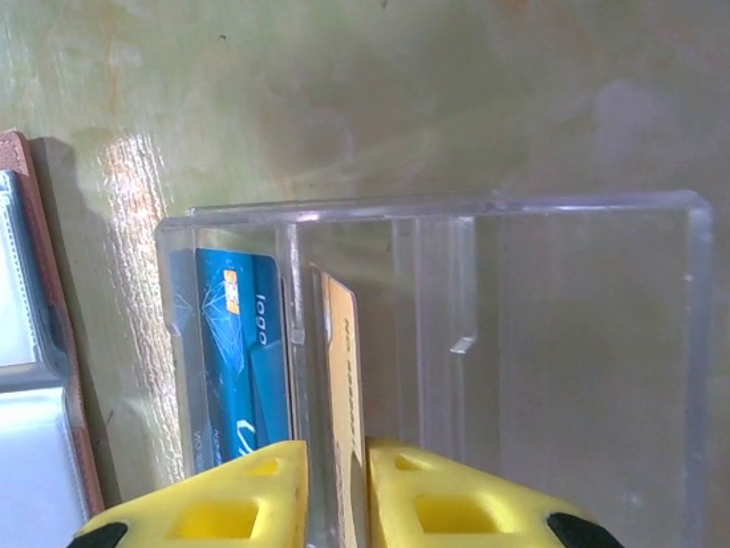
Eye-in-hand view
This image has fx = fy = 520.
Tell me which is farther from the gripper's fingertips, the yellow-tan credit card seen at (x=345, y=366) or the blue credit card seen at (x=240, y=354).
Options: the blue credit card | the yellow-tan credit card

the blue credit card

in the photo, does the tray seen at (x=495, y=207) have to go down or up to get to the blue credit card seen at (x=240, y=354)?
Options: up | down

down

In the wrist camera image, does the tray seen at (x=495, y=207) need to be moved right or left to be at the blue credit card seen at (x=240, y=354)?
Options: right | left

left

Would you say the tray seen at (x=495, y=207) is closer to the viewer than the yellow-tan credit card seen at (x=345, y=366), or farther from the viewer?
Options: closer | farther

farther

